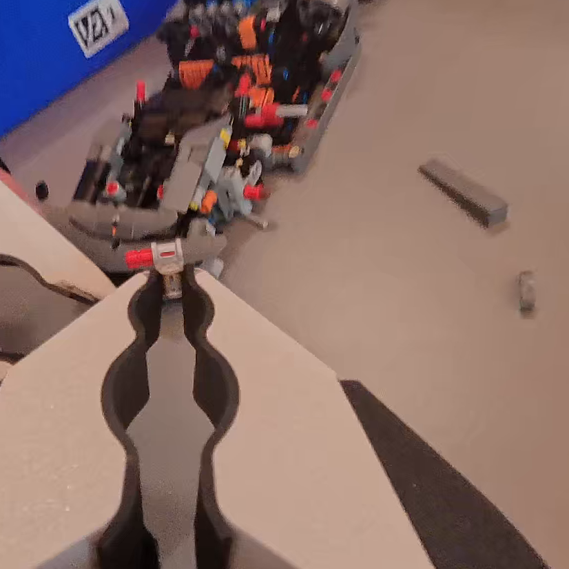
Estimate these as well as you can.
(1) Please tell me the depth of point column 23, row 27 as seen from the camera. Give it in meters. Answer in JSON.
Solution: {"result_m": 0.374}
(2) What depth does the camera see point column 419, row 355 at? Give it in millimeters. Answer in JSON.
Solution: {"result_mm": 224}
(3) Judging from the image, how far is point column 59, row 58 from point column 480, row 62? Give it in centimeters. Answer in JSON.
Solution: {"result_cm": 28.4}
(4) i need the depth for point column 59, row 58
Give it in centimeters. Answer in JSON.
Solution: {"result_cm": 40.5}
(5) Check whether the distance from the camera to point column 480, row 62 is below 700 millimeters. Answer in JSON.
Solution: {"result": true}
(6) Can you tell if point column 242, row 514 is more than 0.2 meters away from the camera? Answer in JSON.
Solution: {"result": false}
